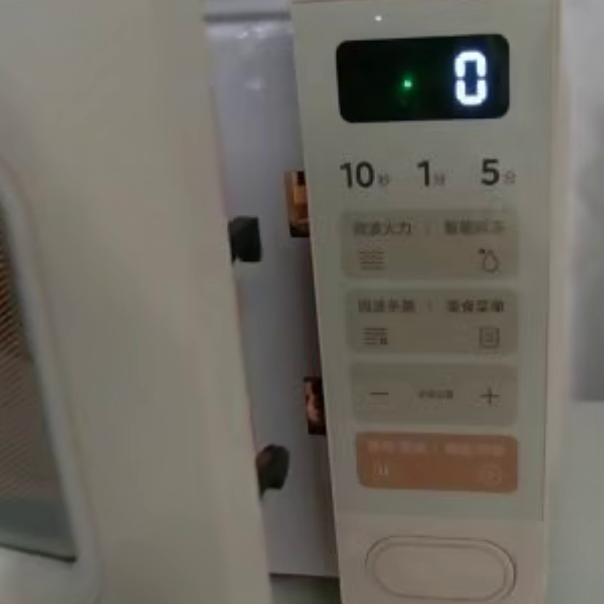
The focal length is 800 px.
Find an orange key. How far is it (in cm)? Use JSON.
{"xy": [437, 466], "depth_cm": 29.0}
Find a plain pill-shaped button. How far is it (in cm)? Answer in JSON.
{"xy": [441, 566], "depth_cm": 30.6}
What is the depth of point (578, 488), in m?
0.442
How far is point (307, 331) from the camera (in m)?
0.282
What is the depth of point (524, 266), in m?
0.259
